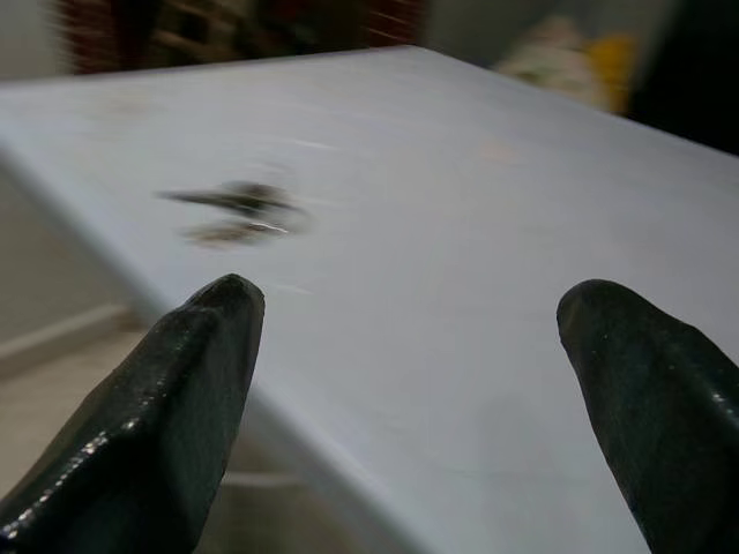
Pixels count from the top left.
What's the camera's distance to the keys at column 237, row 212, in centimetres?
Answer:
31.0
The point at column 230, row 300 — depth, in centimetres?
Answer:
8.5
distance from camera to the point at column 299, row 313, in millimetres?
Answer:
242
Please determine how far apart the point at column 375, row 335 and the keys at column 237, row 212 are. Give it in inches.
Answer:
5.4
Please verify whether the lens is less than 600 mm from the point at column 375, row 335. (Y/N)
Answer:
Y
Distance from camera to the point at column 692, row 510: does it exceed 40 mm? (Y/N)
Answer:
Y
